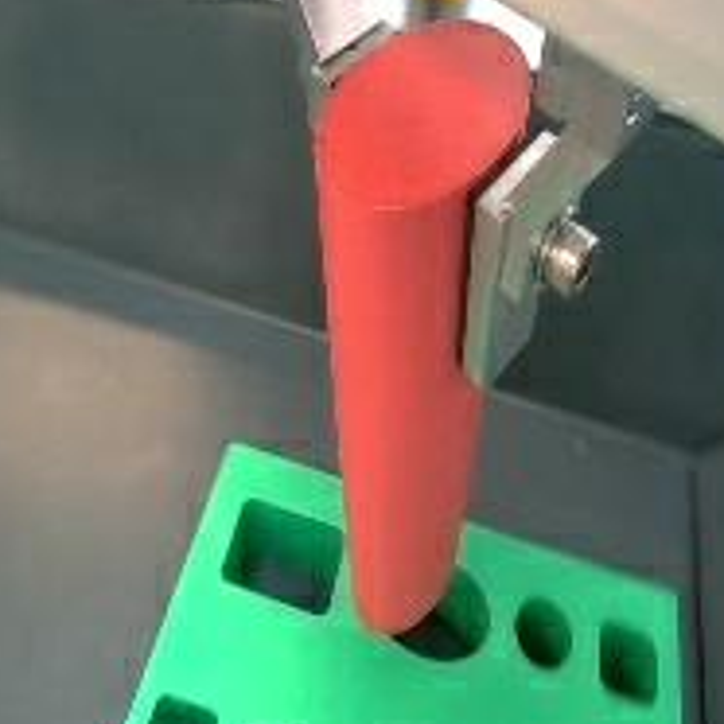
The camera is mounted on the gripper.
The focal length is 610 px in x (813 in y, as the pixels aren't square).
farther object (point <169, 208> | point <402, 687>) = Point <169, 208>
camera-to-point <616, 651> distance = 11.4 inches
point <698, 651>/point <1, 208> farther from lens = Point <1, 208>
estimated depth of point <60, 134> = 15.9 inches
